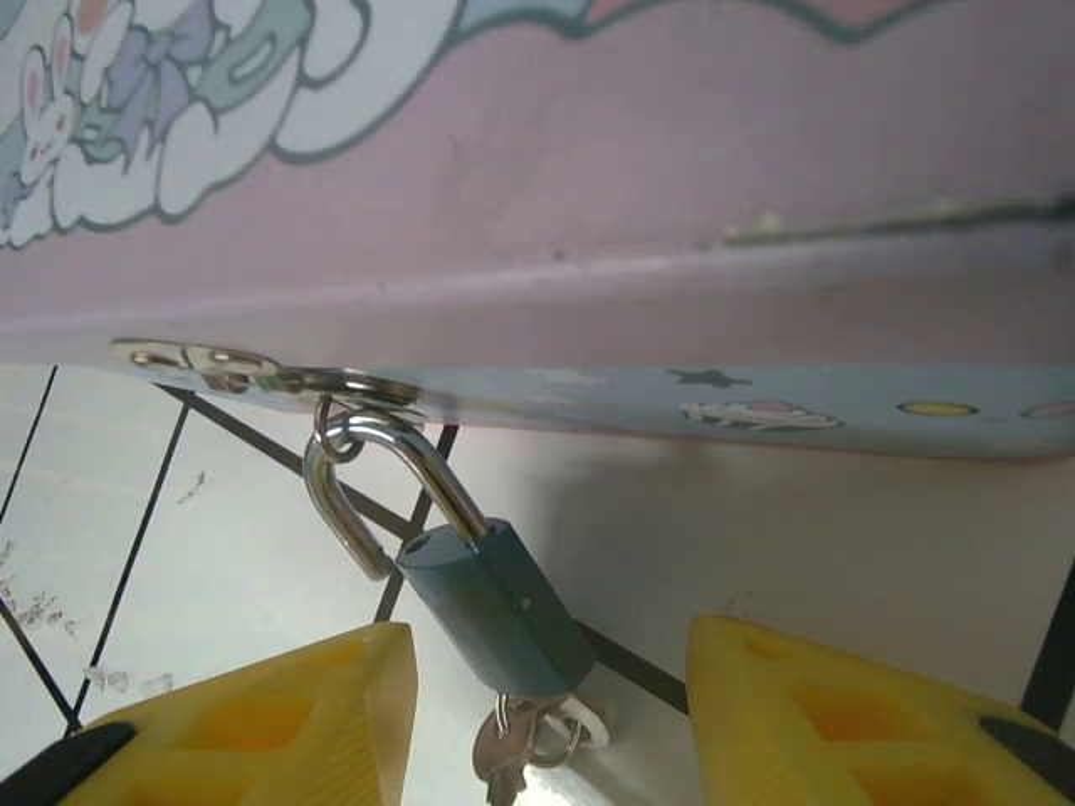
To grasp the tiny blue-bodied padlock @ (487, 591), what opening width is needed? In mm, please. 16 millimeters
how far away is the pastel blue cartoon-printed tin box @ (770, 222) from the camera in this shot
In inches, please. 1.3 inches
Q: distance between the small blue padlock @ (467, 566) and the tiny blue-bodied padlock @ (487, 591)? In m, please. 0.004 meters
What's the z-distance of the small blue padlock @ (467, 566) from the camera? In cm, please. 8.6 centimeters
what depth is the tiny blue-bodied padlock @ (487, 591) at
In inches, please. 3.4 inches
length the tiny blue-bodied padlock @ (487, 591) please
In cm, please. 2.8 centimeters
